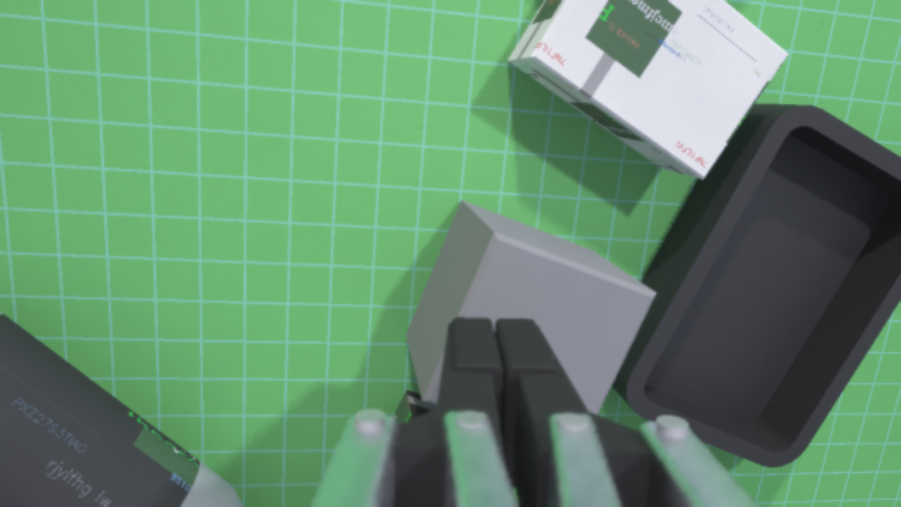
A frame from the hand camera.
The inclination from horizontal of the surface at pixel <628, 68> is 0°.
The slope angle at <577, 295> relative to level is 0°.
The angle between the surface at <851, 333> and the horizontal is 90°.
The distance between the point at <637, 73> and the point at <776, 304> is 0.119 m.
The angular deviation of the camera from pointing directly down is 18°.
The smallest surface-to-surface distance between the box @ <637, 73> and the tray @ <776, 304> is 0.012 m.
